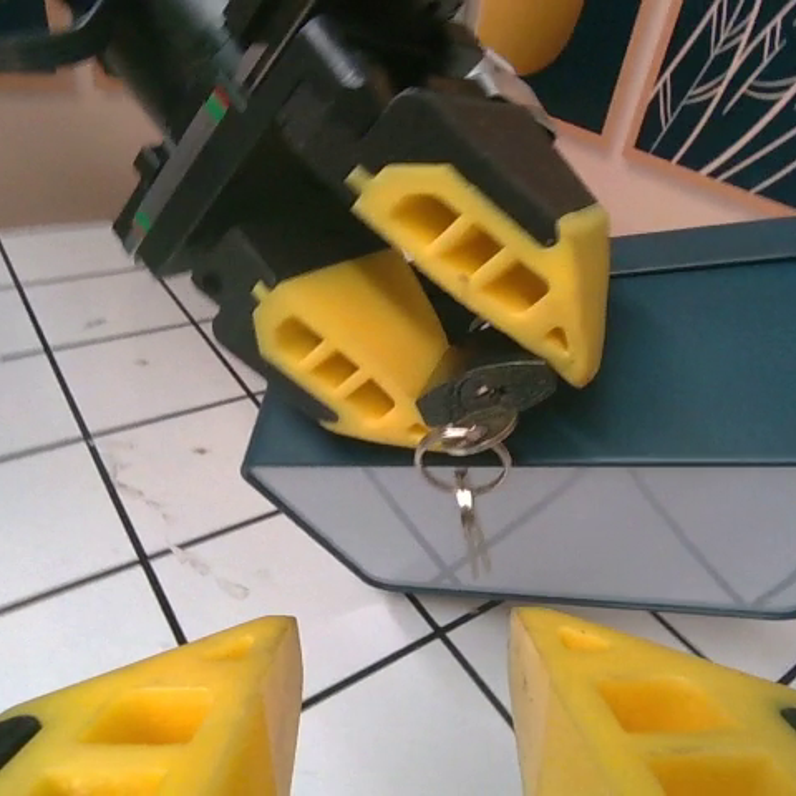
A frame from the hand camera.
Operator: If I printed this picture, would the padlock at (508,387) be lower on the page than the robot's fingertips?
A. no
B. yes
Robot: A. no
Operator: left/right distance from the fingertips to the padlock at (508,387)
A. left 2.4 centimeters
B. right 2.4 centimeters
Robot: B. right 2.4 centimeters
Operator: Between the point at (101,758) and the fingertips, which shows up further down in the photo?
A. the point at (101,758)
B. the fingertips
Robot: A. the point at (101,758)
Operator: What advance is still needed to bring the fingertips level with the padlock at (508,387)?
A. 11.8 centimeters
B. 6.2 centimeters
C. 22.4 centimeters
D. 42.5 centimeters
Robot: B. 6.2 centimeters
